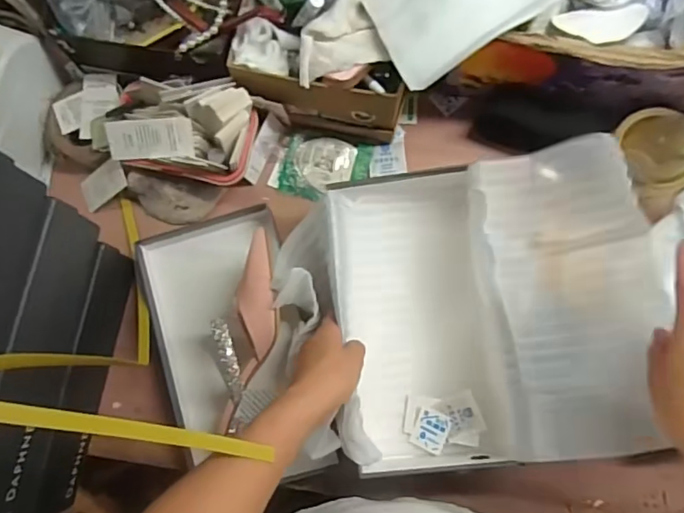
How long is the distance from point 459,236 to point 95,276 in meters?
0.391

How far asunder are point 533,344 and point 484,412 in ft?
0.336

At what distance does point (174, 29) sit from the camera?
0.601m

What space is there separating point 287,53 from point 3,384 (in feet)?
1.408

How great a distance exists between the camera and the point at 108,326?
60.3 cm

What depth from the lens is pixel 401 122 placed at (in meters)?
0.675

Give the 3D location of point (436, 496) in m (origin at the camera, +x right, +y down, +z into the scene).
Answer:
(0.108, 0.281, 0.626)

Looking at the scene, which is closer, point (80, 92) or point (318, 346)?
point (318, 346)

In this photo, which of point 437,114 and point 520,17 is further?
point 437,114

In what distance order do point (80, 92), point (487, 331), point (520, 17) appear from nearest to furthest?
point (520, 17) → point (487, 331) → point (80, 92)

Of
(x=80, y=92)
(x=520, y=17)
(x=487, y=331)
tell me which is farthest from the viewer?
(x=80, y=92)

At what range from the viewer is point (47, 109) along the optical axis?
0.643m

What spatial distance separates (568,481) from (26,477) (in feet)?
1.862

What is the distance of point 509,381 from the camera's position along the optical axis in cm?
52.0

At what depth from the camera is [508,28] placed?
0.512 metres

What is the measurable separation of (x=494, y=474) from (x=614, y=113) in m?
0.422

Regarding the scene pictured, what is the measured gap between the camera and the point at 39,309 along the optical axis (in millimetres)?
473

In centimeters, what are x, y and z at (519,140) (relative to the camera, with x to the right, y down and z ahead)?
(20.6, -13.4, 67.0)

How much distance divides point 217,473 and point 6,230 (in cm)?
25.8

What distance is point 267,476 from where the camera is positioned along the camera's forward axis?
40.7 centimetres

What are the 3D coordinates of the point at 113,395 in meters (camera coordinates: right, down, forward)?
(-0.270, 0.164, 0.614)

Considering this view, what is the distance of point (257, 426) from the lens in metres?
0.426

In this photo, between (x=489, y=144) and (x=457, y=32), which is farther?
(x=489, y=144)
